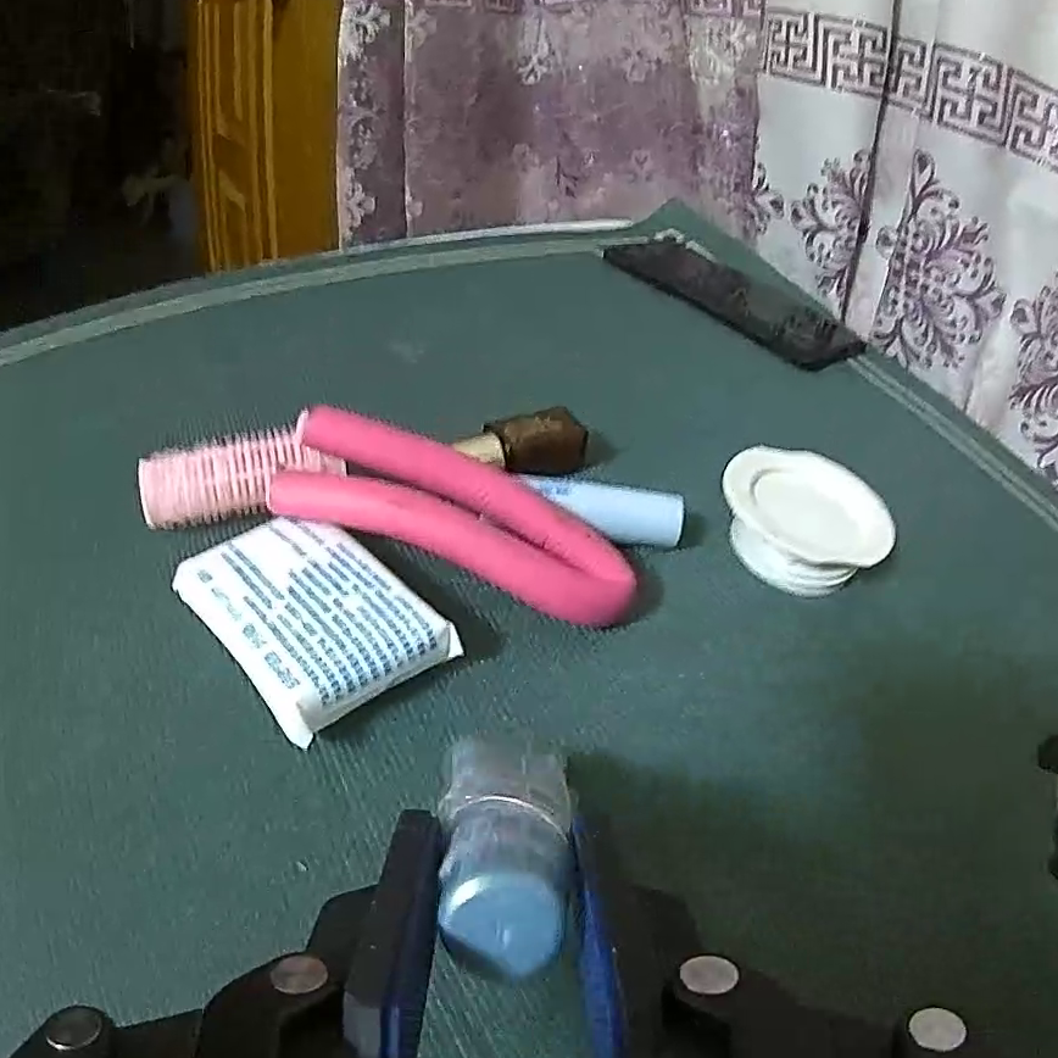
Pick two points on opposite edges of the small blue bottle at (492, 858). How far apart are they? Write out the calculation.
Physical size: about 2.0 cm
Endpoints: (443, 858), (575, 860)
Size in pixels = sqrt((575 - 443)^2 + (860 - 858)^2) = 132 px
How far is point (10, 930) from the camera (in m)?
0.145
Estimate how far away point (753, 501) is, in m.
0.252
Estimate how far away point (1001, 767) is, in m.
0.204
